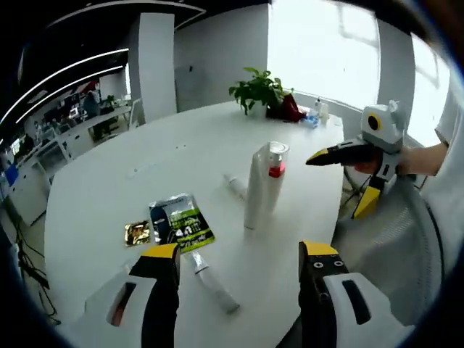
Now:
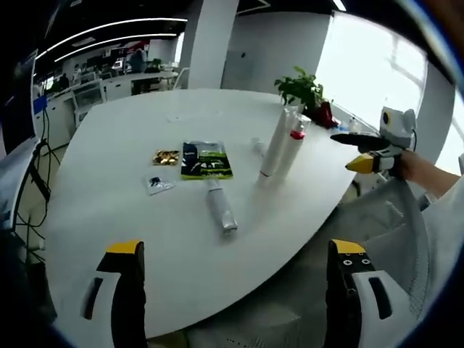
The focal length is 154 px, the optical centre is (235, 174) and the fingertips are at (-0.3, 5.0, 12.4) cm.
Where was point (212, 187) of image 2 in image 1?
[196, 267]
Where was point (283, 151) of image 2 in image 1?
[265, 196]
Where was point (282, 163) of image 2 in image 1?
[267, 209]
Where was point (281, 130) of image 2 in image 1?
[258, 174]
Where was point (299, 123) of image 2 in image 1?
[276, 157]
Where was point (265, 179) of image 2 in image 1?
[252, 231]
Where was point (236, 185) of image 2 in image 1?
[222, 249]
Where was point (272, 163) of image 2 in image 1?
[256, 214]
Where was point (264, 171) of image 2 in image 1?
[249, 225]
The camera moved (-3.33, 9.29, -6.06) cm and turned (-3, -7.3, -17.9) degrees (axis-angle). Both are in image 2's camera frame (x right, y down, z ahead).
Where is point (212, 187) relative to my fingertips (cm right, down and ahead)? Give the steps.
Match in image 1: (196, 267)
Lens distortion: too large to triangulate
Depth by eye ≈ 29.0 cm
Right of the camera = (x - centre x) * depth / focal length = (212 - 235) * 29.0 / 154 = -4.3 cm
Down from the camera = (y - centre y) * depth / focal length = (187 - 174) * 29.0 / 154 = 2.4 cm
From the fingertips = (right, down, depth) - fingertips = (-4.3, 2.4, 29.0) - (-0.3, 5.0, 12.4) = (-4.0, -2.6, 16.6) cm
If I closed now, would that point be between the fingertips? no
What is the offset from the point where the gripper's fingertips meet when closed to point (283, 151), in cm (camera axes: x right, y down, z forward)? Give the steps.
Match in image 1: (265, 196)
Lens distortion: small
Corrected for the turn = (265, 196) rotated by (3, 7.3, 17.9) degrees = (278, 200)
Disparity in y = 200 - 151 = 49 px
Pixels from centre = 200 - 174 = 26 px
Depth = (focal length * move down - pixels from centre * move ahead) / disparity = (154 * 9.29 - 26 * (-6.06)) / 49 = (1430.66 - (-157.56)) / 49 = 1588.22 / 49 = 32.4 cm
Right of the camera ≈ 10.7 cm
Down from the camera ≈ -5.1 cm
From the fingertips = (right, down, depth) - fingertips = (10.7, -5.1, 32.4) - (-0.3, 5.0, 12.4) = (11.0, -10.1, 20.0) cm
If I closed now, would that point be between the fingertips? no
